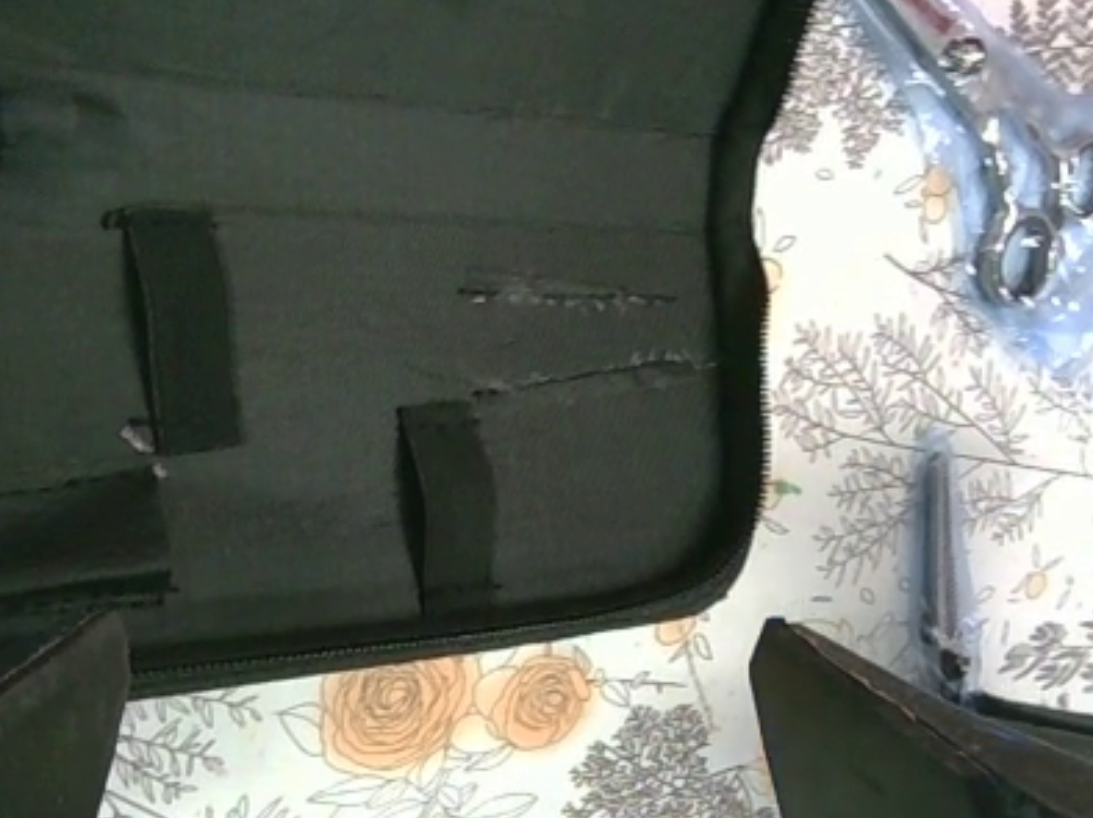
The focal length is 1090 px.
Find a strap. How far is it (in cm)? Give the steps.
Pixel: (450, 472)
Edge pixels: (442, 402), (461, 609)
Size in the image = √((461 − 442)² + (609 − 402)²) = 208 px
Actual size ≈ 4.4 cm
Depth = focal length × actual size / size in the image = 1090 × 4.4 / 208 = 23.1 cm
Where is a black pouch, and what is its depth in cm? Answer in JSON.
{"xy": [203, 237], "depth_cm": 20.0}
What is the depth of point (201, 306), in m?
0.20
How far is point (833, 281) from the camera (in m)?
0.28
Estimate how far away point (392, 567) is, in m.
0.21
